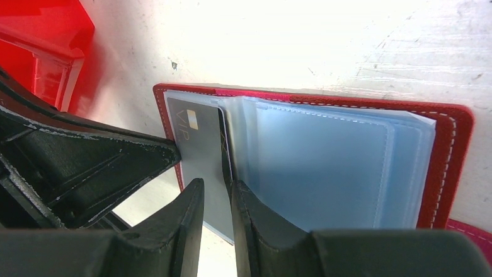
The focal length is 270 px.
Q: does the silver-grey VIP card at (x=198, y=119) fall within 7 centimeters of gripper tips
Format: JSON
A: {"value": true}
